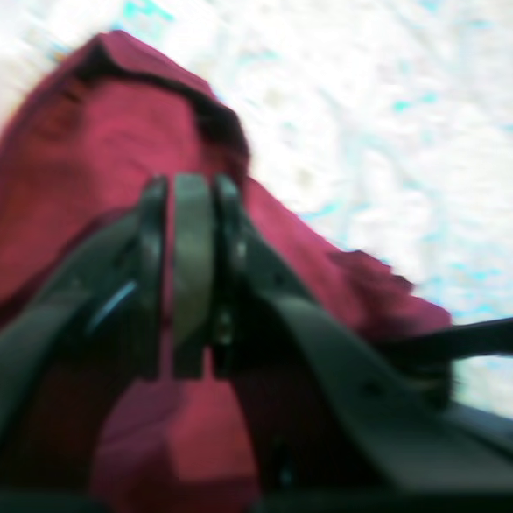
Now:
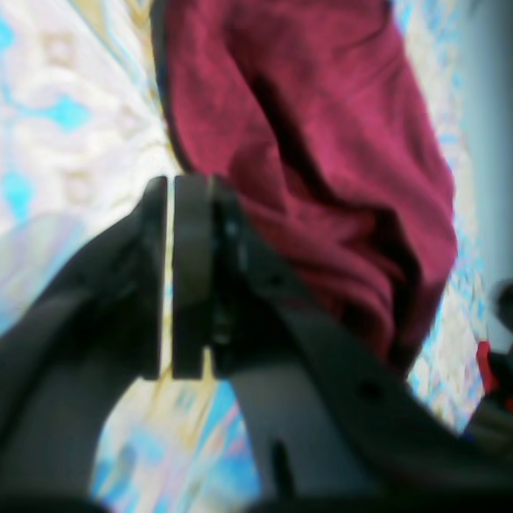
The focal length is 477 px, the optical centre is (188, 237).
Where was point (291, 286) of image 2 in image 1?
on the gripper
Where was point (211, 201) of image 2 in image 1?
on the gripper
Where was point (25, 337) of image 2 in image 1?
on the gripper
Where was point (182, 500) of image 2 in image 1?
hidden
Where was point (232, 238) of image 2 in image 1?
on the gripper
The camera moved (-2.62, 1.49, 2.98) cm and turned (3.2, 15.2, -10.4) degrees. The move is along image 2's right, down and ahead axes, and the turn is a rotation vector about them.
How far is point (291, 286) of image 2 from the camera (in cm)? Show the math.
Same point in image 1: it moves with the camera, so can't triangulate
Estimated depth ≈ 8.4 cm
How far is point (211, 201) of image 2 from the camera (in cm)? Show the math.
Same point in image 1: it moves with the camera, so can't triangulate
Estimated depth ≈ 10.3 cm
